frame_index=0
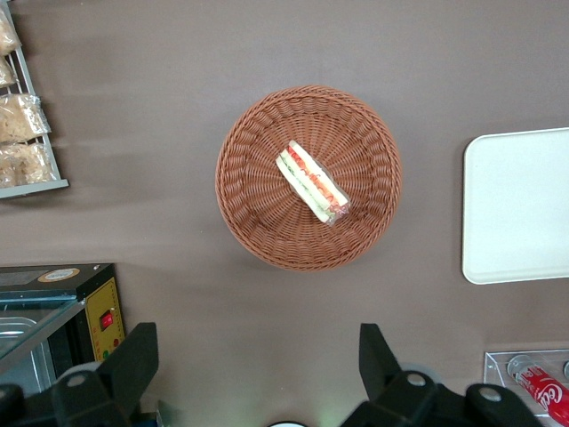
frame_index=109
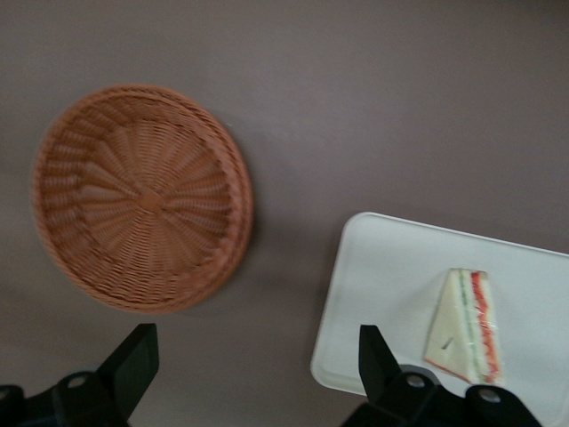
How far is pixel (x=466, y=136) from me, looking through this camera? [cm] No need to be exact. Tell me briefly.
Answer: Somewhere near 45cm.
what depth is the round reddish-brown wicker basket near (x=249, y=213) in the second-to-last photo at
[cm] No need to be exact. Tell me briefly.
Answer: Looks like 60cm.
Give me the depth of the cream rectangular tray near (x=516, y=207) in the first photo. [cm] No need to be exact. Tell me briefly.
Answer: Looks like 60cm.
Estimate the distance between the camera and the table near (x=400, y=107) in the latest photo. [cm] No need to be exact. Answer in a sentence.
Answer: It's roughly 45cm from the lens.
